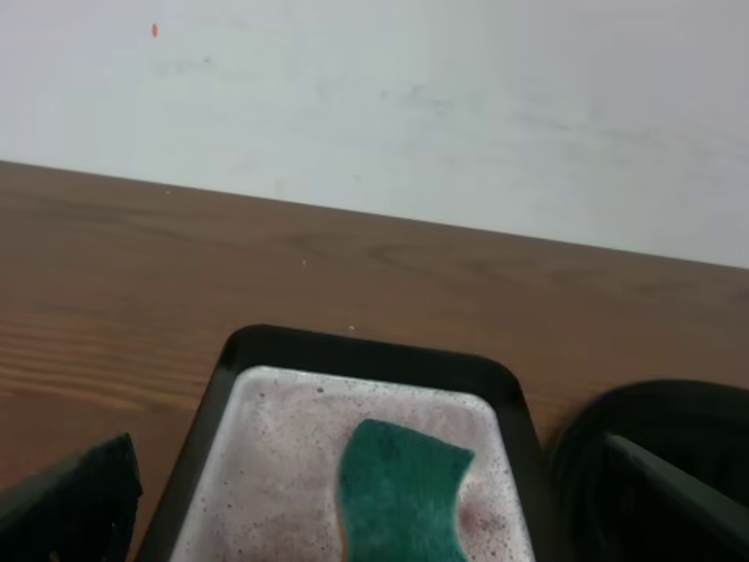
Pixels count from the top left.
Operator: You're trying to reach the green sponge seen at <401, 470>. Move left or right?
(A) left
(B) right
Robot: B
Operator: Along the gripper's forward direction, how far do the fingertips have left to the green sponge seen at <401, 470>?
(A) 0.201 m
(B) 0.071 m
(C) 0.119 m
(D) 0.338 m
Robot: C
